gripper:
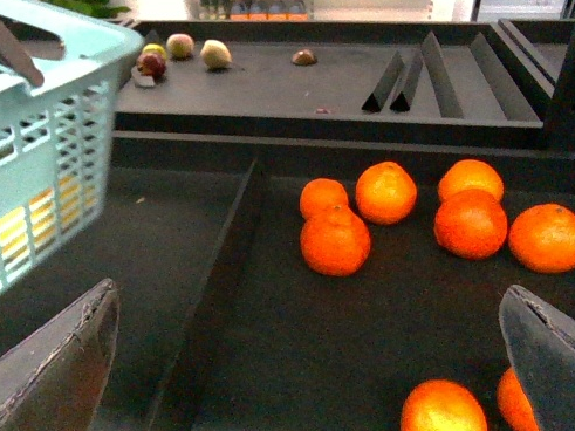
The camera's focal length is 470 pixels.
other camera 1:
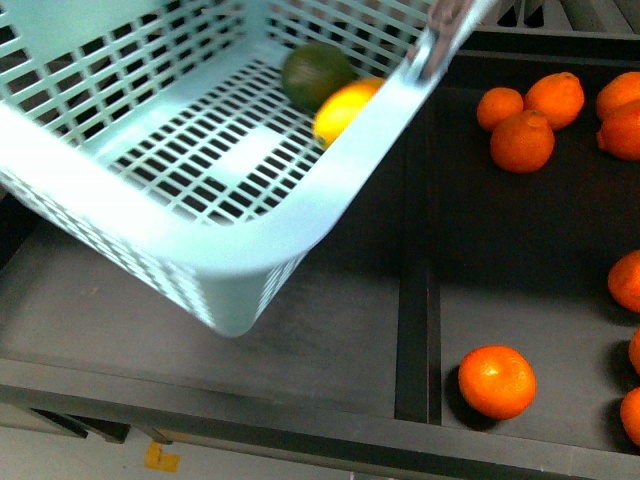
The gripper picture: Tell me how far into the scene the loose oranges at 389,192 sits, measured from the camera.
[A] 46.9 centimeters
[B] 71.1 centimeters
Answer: [B] 71.1 centimeters
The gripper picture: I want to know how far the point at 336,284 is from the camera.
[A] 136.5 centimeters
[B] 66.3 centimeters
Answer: [B] 66.3 centimeters
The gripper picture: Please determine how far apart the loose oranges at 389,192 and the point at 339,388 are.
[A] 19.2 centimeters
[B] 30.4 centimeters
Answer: [B] 30.4 centimeters
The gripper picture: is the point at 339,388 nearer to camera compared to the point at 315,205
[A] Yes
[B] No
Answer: [A] Yes
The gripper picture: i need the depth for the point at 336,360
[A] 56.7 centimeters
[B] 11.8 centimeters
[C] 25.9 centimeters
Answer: [A] 56.7 centimeters
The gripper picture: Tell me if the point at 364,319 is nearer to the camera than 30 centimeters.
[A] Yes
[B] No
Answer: [B] No
